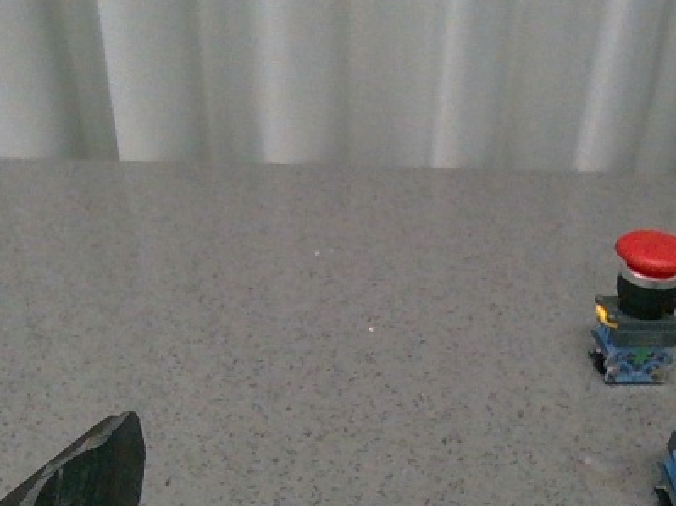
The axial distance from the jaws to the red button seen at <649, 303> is 20.9 centimetres.
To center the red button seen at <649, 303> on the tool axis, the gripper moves 14.2 centimetres right and 10.6 centimetres down.
